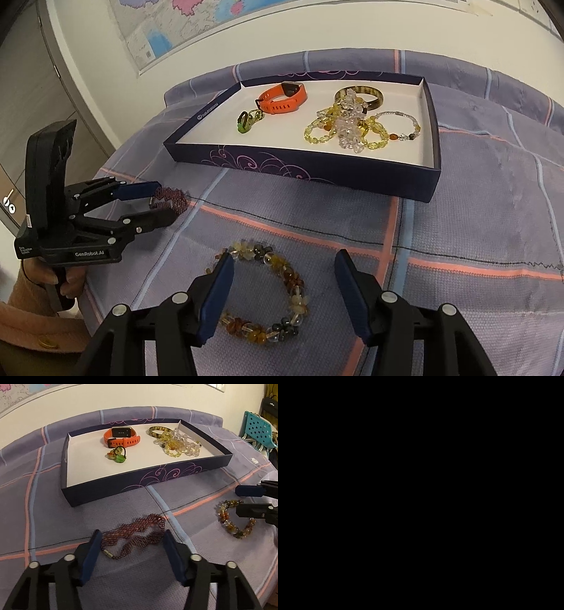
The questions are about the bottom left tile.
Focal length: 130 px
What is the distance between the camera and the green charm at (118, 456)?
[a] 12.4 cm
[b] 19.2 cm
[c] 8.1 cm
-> b
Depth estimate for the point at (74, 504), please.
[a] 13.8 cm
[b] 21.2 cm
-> a
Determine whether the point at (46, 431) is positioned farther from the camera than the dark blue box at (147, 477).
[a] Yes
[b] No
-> a
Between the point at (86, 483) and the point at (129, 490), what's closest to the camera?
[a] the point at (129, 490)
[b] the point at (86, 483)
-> b
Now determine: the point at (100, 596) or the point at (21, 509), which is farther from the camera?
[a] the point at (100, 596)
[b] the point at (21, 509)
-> b
